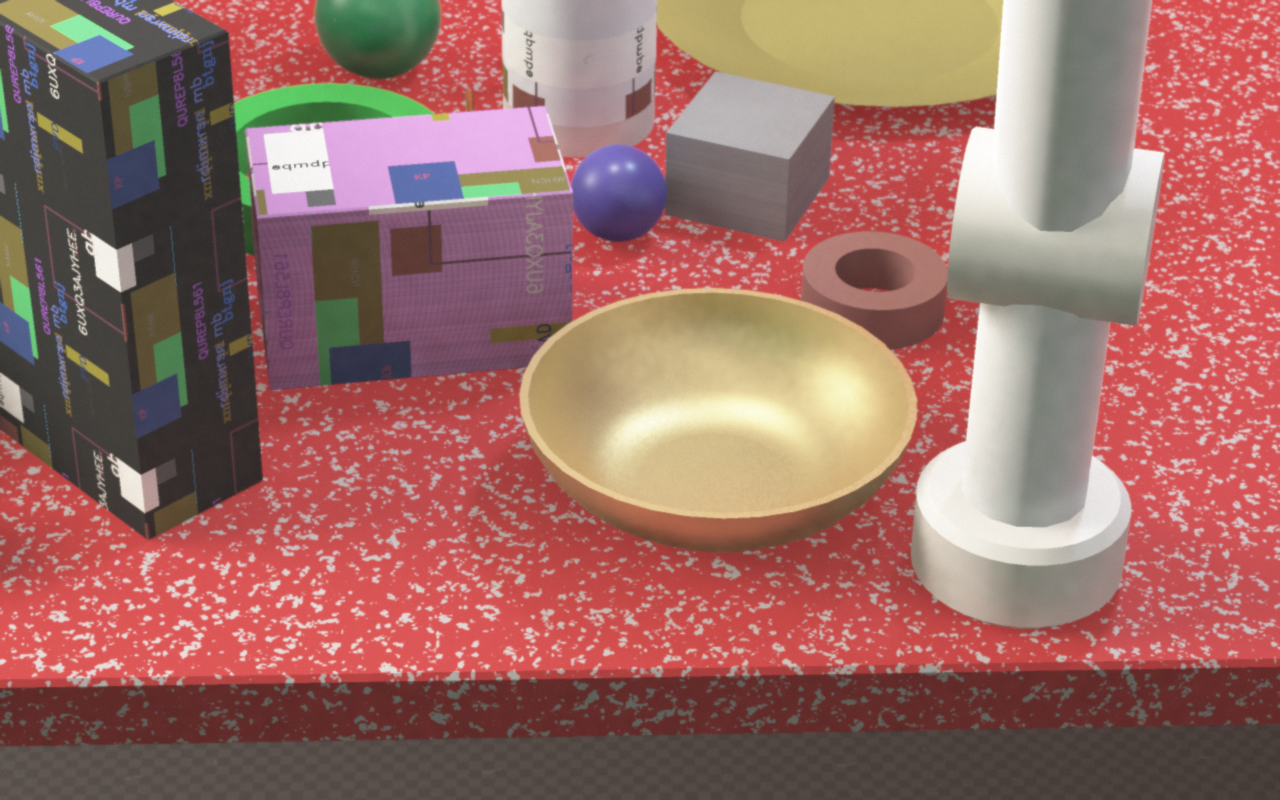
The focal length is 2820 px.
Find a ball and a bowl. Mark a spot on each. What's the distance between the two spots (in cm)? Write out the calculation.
Ball: at (618, 193), depth ~ 113.7 cm
Bowl: at (717, 417), depth ~ 105.6 cm
Difference across the image ~ 9.8 cm
Depth difference = 113.7 - 105.6 = 8.1 cm
Distance = sqrt(difference across the image**2 + depth difference**2) = sqrt(9.8**2 + 8.1**2) = 12.7 cm
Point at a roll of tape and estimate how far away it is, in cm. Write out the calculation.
Pixel: (879, 269)
Edges: (816, 246), (943, 317)
Span in pixels = sqrt((943 - 816)**2 + (317 - 246)**2) = 145 px
Physical span ~ 6.0 cm
Depth = focal length * physical span / span in pixels = 2820 * 6.0 / 145 = 116.7 cm
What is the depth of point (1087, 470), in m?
0.953
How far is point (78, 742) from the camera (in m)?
0.950
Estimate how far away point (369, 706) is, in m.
0.947
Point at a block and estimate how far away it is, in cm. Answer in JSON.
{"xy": [748, 156], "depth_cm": 115.0}
